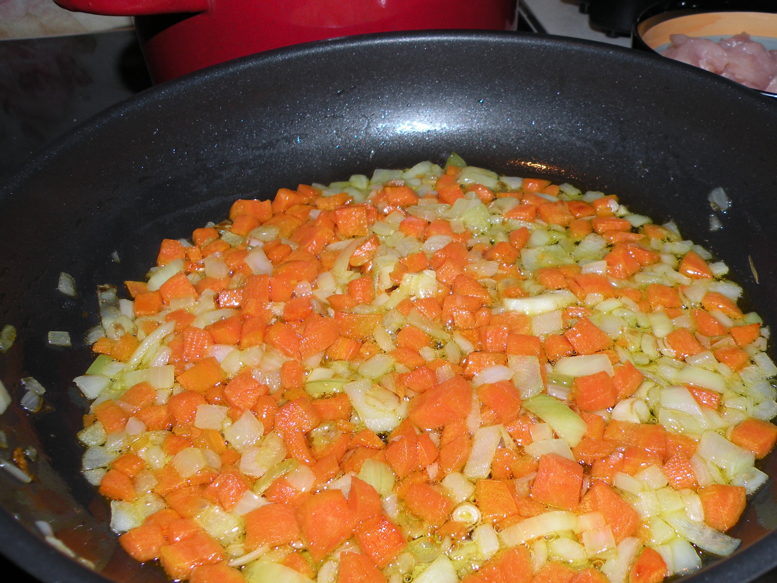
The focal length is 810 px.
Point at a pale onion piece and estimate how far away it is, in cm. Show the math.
Location: (538, 527)
Endpoints: (501, 538), (575, 517)
Apparent size = sqrt((575 - 501)^2 + (538 - 517)^2) = 77 px
Physical size ≈ 2.2 cm
Distance from the camera = focal length * physical size / apparent size = 810 * 2.2 / 77 = 23.1 cm
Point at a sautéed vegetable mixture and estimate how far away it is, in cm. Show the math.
Location: (427, 405)
Endpoints: (87, 416), (772, 394)
Apparent size = sqrt((772 - 87)^2 + (416 - 394)^2) = 685 px
Physical size ≈ 22.3 cm
Distance from the camera = focal length * physical size / apparent size = 810 * 22.3 / 685 = 26.4 cm
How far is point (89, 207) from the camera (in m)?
0.289
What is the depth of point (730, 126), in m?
0.305
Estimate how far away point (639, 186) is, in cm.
33.9
